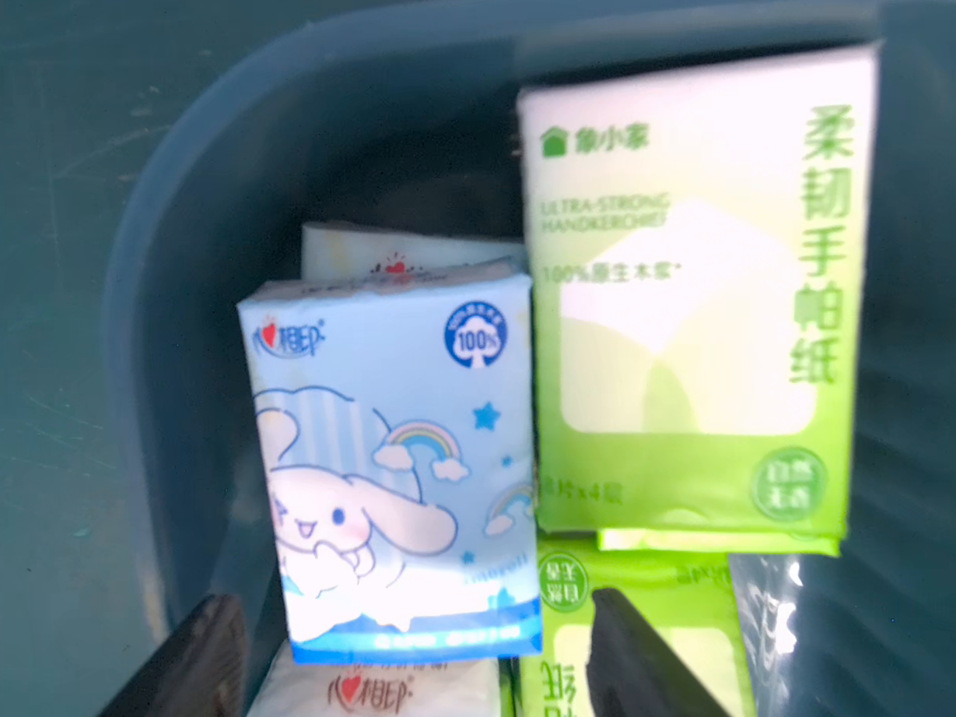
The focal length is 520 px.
The length of the green pack located at (694,173) is what?
Around 7.5 cm
